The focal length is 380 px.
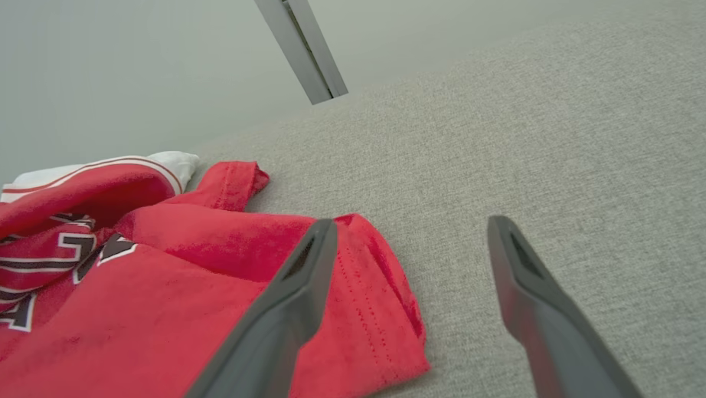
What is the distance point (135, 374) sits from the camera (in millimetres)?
185

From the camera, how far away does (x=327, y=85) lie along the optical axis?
0.71m

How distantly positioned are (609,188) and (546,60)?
158mm

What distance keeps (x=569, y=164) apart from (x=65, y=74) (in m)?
0.85

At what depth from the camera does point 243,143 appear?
39.9 cm

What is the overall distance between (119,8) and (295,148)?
0.52 m

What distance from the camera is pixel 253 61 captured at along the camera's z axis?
684 mm

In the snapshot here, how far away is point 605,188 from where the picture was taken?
0.577 ft

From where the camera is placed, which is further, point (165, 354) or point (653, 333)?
point (165, 354)

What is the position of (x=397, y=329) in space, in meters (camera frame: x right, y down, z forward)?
(0.019, 0.054, 0.156)

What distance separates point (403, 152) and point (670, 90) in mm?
170

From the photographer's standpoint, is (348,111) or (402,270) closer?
(402,270)

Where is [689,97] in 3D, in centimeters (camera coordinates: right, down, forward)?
(19.8, -6.0, 19.7)

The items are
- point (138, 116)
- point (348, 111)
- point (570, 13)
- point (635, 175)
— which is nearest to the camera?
point (635, 175)

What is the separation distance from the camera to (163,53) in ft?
2.25

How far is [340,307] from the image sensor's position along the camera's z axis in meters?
0.17

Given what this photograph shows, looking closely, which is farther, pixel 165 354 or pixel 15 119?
pixel 15 119

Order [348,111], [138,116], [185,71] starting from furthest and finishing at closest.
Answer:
[138,116] → [185,71] → [348,111]

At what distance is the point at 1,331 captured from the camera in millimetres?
224

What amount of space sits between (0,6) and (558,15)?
0.91 meters

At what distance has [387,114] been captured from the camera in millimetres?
317

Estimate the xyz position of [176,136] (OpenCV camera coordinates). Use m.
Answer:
(-0.347, -0.124, 0.796)

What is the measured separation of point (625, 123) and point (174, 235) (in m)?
0.27
